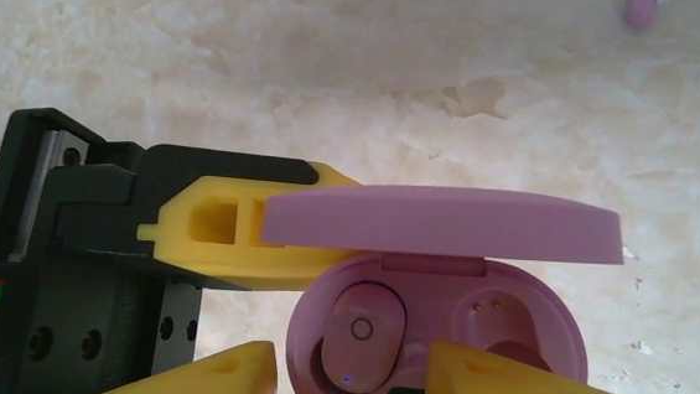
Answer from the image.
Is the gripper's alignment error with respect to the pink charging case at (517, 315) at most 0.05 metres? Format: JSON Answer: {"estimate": true}
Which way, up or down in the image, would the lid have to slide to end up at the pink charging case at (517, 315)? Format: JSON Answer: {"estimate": "down"}
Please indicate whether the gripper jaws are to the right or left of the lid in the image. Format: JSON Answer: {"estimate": "left"}
